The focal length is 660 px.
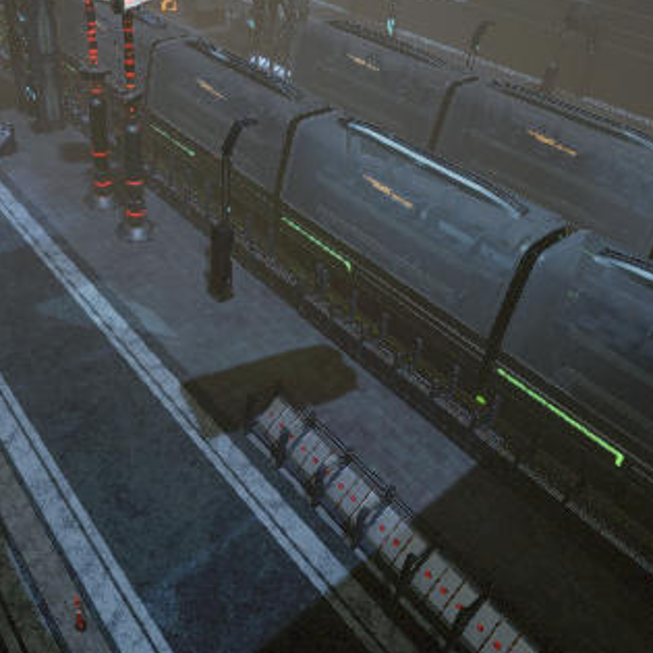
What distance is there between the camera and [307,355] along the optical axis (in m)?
18.8

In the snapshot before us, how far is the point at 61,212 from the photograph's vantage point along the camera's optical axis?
73.9 ft

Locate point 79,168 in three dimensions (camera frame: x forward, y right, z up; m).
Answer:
(24.89, -9.76, 6.24)

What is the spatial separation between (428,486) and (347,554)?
2609 mm

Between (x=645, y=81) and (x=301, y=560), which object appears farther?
(x=645, y=81)

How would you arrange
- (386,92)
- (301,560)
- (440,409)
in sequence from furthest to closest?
(386,92) → (440,409) → (301,560)

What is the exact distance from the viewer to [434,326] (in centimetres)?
1819

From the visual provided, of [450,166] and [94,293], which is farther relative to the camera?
[94,293]

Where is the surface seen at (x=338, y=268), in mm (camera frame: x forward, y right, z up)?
(20165, 339, 1871)

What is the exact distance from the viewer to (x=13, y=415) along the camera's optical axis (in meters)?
16.0

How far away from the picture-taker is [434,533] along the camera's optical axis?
45.6 ft

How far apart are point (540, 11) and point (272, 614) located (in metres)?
35.2

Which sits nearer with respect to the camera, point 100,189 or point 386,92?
point 100,189

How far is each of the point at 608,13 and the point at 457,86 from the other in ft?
52.6

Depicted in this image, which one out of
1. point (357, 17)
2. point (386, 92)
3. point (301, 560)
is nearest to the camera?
point (301, 560)

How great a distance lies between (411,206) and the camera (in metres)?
17.2

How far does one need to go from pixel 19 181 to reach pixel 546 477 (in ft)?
65.9

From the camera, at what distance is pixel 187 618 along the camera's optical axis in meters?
13.3

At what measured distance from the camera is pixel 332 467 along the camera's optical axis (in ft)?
50.7

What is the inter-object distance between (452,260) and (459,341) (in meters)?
2.16

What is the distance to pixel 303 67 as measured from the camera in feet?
92.3

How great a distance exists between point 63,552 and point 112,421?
3244 millimetres

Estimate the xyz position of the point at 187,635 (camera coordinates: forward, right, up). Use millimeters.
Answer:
(13121, -2575, -5421)
